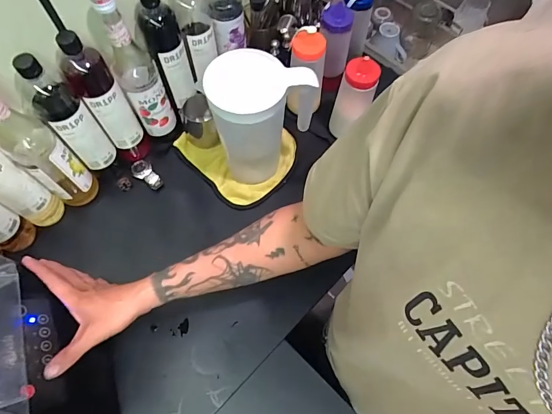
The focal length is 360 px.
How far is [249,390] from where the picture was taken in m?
0.571

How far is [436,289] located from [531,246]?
0.072m

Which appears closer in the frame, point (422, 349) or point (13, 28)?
point (422, 349)

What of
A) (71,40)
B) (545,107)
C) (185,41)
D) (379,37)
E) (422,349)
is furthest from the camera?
(379,37)

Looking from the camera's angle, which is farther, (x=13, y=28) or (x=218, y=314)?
(x=218, y=314)

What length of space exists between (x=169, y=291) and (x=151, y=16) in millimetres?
431

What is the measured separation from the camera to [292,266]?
478 millimetres

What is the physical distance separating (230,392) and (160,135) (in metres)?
0.507

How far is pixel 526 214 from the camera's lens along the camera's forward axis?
7.57 inches

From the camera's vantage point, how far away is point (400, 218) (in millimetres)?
263

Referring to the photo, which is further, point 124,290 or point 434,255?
point 124,290

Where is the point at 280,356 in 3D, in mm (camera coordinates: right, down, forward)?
(8, 247, 594)

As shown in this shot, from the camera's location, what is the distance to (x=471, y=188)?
214 mm

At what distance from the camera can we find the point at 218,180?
0.728 m

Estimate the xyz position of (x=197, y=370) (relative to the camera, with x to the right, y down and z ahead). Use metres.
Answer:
(-0.128, 0.265, 0.583)

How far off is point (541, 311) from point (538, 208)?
5.5 centimetres

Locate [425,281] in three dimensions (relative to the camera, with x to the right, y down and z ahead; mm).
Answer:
(106, 52, 254)

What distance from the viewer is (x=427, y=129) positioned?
226 millimetres

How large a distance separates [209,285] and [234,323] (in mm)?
169

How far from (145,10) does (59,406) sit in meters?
0.584

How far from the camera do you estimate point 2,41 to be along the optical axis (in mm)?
487

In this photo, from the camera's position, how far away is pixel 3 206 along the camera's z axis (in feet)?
1.965

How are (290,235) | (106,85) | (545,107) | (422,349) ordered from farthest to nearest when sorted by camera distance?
(106,85), (290,235), (422,349), (545,107)
